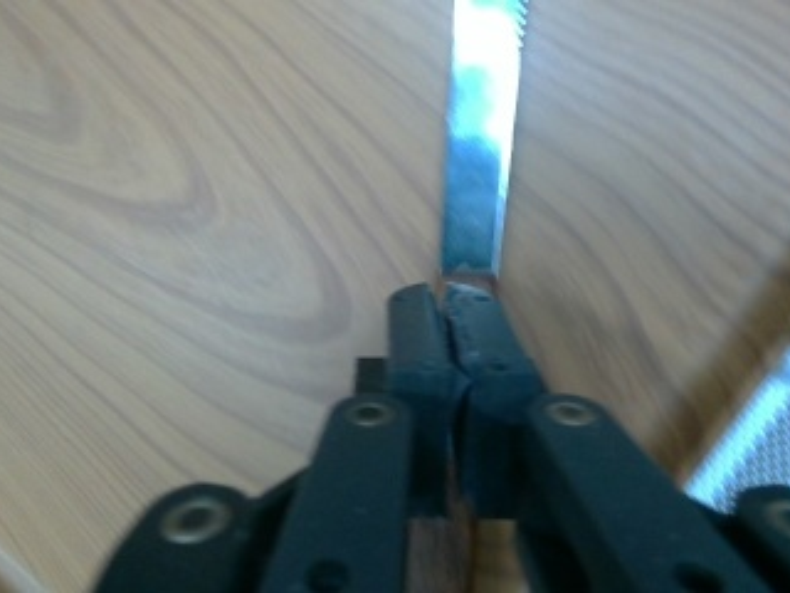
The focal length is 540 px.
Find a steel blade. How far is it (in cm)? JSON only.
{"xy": [480, 137], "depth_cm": 12.6}
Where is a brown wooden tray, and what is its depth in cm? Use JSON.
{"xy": [117, 223], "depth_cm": 14.4}
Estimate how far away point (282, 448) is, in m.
0.13
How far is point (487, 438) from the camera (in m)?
0.07
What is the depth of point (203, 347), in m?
0.14
